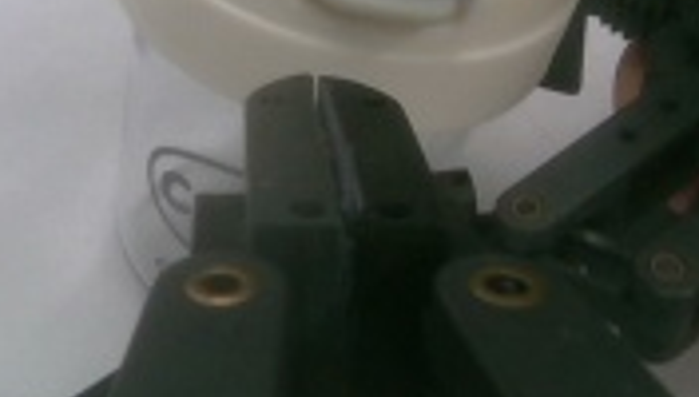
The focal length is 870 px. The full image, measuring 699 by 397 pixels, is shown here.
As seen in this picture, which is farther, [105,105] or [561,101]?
[561,101]

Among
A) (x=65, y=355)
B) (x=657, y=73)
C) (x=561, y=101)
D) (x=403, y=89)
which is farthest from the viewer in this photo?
(x=561, y=101)

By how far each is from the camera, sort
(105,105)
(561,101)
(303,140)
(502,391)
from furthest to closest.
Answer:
(561,101) > (105,105) > (303,140) > (502,391)

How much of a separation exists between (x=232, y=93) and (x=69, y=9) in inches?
6.30

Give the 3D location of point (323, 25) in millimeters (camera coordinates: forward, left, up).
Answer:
(120, 4, 24)

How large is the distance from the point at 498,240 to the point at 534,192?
0.044 ft

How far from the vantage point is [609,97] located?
1.022 ft

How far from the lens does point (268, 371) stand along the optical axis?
0.064 metres

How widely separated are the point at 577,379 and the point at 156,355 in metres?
0.030

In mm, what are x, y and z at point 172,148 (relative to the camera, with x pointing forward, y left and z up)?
(160, 33, 9)

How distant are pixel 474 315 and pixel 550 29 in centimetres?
8.0

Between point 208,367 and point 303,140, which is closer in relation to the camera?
point 208,367

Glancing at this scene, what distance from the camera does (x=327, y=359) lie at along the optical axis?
8.2cm

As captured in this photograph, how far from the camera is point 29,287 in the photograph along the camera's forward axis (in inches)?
7.87

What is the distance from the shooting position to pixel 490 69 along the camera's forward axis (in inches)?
5.17

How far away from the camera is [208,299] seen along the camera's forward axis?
0.236 ft

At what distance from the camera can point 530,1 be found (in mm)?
130

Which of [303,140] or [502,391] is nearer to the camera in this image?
[502,391]

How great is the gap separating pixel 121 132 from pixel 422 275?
6.83 inches

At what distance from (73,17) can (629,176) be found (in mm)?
188

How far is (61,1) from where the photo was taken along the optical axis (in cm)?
27.1

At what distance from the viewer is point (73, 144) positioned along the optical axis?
0.761 ft

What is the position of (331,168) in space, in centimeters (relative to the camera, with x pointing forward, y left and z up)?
(9.2, 0.2, 0.3)
